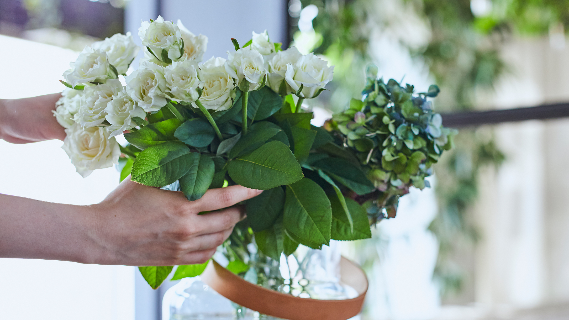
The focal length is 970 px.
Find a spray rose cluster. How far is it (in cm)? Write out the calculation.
Pixel: (168, 84)
Opposite edges: (56, 108), (325, 61)
Span in pixels = √((325 - 56)² + (108 - 61)²) = 273 px
Real span ≈ 25.5 cm
Distance from the camera = focal length · real span / span in pixels = 970 · 25.5 / 273 = 90.6 cm
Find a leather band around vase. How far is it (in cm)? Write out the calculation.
Pixel: (287, 300)
Opposite edges: (201, 277), (361, 302)
Span in pixels = √((361 - 201)² + (302 - 277)²) = 162 px
Real span ≈ 16.2 cm
Distance from the camera = focal length · real span / span in pixels = 970 · 16.2 / 162 = 97.0 cm
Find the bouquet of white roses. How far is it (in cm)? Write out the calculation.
Pixel: (250, 139)
Opposite edges: (64, 94), (424, 185)
Span in pixels = √((424 - 64)² + (185 - 94)²) = 371 px
Real span ≈ 35.6 cm
Distance from the camera = focal length · real span / span in pixels = 970 · 35.6 / 371 = 93.1 cm
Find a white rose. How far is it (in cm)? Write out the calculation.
Pixel: (91, 148)
Opposite edges: (64, 139), (119, 158)
Span in pixels = √((119 - 64)² + (158 - 139)²) = 58 px
Real span ≈ 5.6 cm
Distance from the camera = focal length · real span / span in pixels = 970 · 5.6 / 58 = 93.7 cm
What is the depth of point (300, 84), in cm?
91.6
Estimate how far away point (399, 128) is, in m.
0.98
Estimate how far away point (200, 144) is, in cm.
90.3
